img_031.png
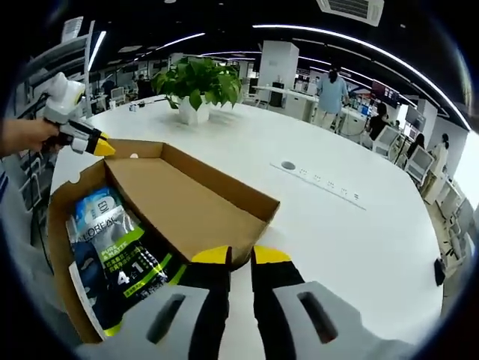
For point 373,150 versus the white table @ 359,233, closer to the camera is the white table @ 359,233.
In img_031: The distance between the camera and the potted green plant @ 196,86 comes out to 19.1 inches.
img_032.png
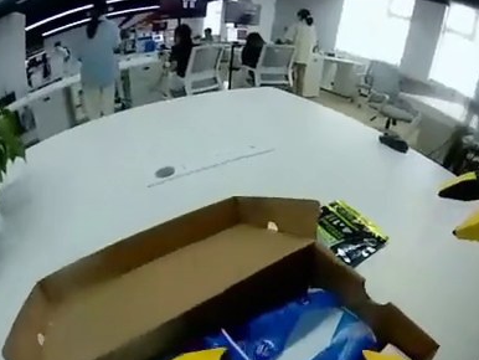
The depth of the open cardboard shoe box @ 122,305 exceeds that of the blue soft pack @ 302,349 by 1.3 inches.
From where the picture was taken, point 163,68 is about 107.9 inches away.
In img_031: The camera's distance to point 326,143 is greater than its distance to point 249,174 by 9.5 inches.
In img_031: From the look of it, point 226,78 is 20.0 inches from the camera.
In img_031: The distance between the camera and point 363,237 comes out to 9.2 inches.
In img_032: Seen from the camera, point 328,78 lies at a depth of 172.4 inches.
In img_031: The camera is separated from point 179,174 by 11.8 inches.
